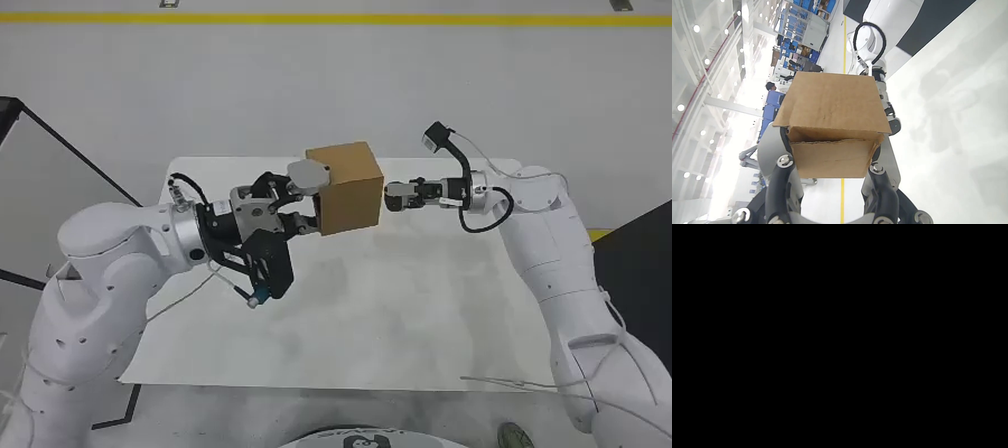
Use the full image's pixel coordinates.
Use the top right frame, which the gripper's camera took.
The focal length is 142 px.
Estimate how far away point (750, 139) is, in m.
6.290
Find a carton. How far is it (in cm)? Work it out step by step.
Position in the image: (834, 109)
Edge pixels: (772, 125), (889, 125)
Apparent size = 889 − 772 = 117 px
Physical size ≈ 8.3 cm
Distance = focal length × physical size ÷ apparent size = 142 × 8.3 ÷ 117 = 10.1 cm
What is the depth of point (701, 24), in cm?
454.5
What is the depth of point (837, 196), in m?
2.189
